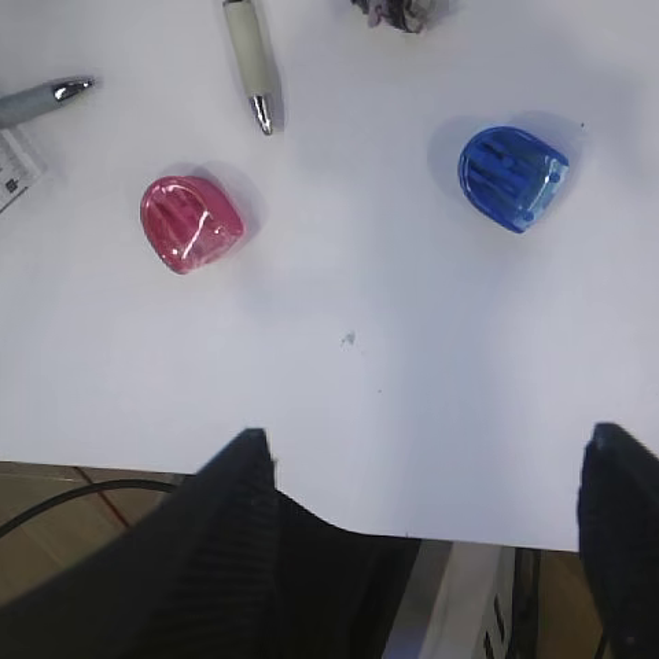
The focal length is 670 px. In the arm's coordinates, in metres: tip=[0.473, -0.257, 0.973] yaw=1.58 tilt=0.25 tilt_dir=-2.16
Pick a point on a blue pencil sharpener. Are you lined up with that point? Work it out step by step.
Blue pencil sharpener: at (511, 172)
Going straight down, the gripper lands at: (500, 248)
Error right in the image ≈ 0.003 m
Error up in the image ≈ 0.033 m
Image right, in the arm's axes = (cos(yaw), sin(yaw)) = (cos(1.58), sin(1.58)) = (-0.009, 1.000)
Image up, in the arm's axes = (-sin(yaw), cos(yaw)) = (-1.000, -0.009)
Move = error right * image right + error up * image up = 0.003 * (-0.009, 1.000) + 0.033 * (-1.000, -0.009) = (-0.033, 0.003) m
Target = tip + move = (0.473, -0.257) + (-0.033, 0.003) = (0.440, -0.254) m
Length of the move = sqrt((-0.033)^2 + 0.003^2) = 0.033 m
Lined up (within 0.02 m)? 0.033 >= 0.02, so no
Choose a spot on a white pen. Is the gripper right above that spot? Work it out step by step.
White pen: at (245, 54)
Going straight down, the gripper lands at: (500, 248)
Error right in the image ≈ -0.109 m
Error up in the image ≈ 0.078 m
Image right, in the arm's axes = (cos(yaw), sin(yaw)) = (cos(1.58), sin(1.58)) = (-0.009, 1.000)
Image up, in the arm's axes = (-sin(yaw), cos(yaw)) = (-1.000, -0.009)
Move = error right * image right + error up * image up = -0.109 * (-0.009, 1.000) + 0.078 * (-1.000, -0.009) = (-0.077, -0.110) m
Target = tip + move = (0.473, -0.257) + (-0.077, -0.110) = (0.396, -0.367) m
Length of the move = sqrt((-0.077)^2 + (-0.110)^2) = 0.134 m
Lined up (within 0.02 m)? 0.134 >= 0.02, so no
